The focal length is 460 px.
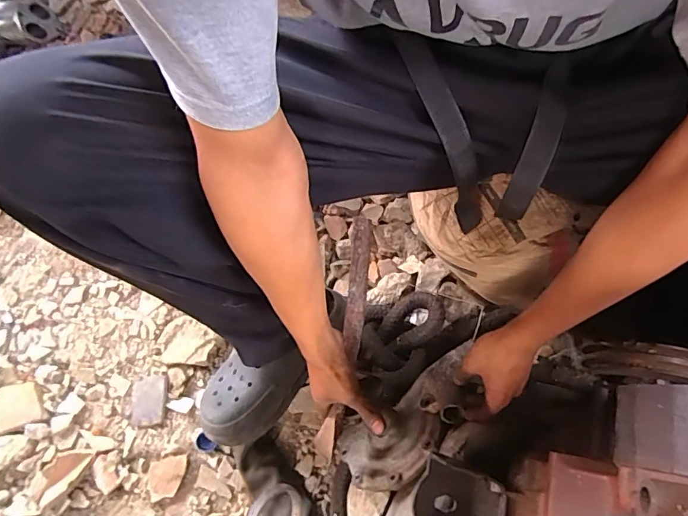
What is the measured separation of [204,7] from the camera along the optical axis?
252 mm

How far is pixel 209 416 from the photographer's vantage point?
0.62 meters

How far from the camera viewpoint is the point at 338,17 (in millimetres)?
334

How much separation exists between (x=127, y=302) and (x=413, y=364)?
503 millimetres

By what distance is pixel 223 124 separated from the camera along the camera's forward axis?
0.30m

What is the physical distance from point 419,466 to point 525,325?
0.779 ft

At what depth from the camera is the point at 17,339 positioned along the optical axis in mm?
811

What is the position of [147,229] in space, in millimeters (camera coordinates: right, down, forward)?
(-154, -23, 381)

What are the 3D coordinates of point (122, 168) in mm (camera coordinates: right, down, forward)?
(-153, -62, 337)

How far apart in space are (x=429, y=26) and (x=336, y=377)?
37.2 centimetres

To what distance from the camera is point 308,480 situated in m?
0.70

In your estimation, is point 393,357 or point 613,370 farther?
point 393,357

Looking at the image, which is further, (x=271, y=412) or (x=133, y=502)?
(x=133, y=502)

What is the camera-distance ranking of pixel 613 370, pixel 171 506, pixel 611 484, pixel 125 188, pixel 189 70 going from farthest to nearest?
1. pixel 171 506
2. pixel 613 370
3. pixel 611 484
4. pixel 125 188
5. pixel 189 70

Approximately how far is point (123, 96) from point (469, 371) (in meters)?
0.42

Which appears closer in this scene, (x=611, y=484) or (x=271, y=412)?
(x=611, y=484)

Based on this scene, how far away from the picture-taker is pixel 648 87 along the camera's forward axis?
315 millimetres

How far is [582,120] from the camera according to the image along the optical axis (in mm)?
345

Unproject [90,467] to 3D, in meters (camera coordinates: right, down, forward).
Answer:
(-0.387, 0.323, 0.747)

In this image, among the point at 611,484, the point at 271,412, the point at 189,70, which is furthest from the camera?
the point at 271,412

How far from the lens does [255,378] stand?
64.0 cm

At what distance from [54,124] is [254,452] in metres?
0.53

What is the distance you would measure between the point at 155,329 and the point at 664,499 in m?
0.76
